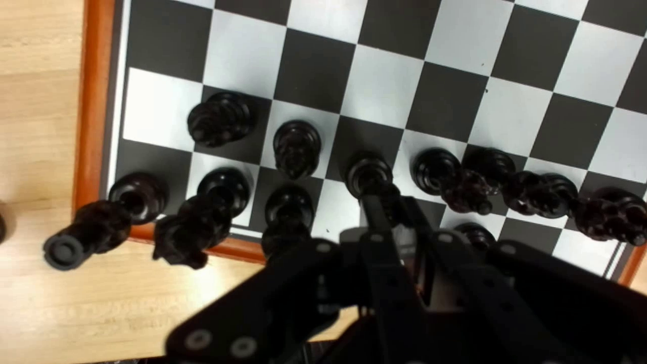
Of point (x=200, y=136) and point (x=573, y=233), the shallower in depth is point (x=200, y=136).
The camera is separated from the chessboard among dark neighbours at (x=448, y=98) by 0.21 metres.
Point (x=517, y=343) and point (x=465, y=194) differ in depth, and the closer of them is point (x=517, y=343).
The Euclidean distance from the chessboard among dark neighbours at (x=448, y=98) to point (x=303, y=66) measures 0.08 metres.
